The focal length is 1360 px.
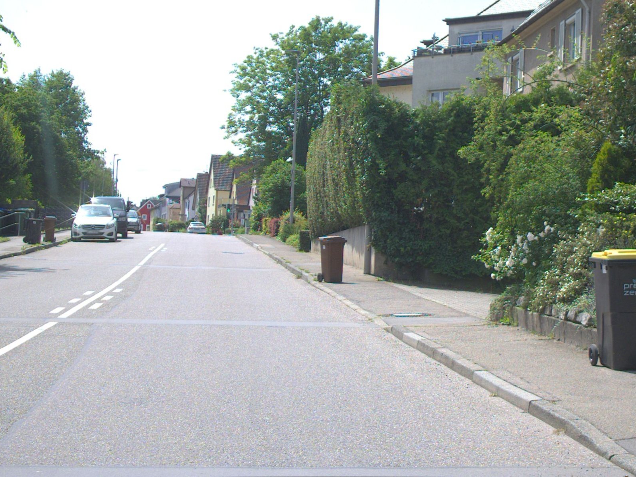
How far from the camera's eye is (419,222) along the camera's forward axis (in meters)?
29.8

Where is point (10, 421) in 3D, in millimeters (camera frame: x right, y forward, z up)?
(-2249, 9960, -1325)

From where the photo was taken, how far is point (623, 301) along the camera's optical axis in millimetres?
12087

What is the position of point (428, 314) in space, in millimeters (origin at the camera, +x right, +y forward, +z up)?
(1632, 20164, -1112)

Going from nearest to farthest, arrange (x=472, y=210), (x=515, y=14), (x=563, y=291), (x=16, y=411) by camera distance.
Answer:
(x=16, y=411)
(x=563, y=291)
(x=472, y=210)
(x=515, y=14)

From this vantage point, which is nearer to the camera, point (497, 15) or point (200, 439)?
point (200, 439)

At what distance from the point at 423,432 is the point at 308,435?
0.82 m

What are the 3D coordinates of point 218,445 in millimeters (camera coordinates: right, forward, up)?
(-667, 9089, -1368)

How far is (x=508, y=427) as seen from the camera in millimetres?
9945

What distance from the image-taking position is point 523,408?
10723 mm

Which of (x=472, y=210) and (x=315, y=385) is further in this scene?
(x=472, y=210)

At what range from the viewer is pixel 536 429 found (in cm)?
986

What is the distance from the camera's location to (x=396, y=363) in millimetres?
14214

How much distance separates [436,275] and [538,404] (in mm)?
19356

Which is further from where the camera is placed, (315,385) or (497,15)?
(497,15)

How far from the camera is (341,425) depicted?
990cm

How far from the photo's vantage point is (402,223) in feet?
97.0

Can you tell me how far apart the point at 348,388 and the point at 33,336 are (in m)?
5.40

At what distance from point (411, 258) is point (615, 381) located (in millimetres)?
17729

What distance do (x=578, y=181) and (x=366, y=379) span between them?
18.6 ft

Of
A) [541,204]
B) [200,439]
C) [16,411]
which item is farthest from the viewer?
[541,204]

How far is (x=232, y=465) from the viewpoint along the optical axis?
8.35 meters

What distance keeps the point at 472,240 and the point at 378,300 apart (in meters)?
6.86
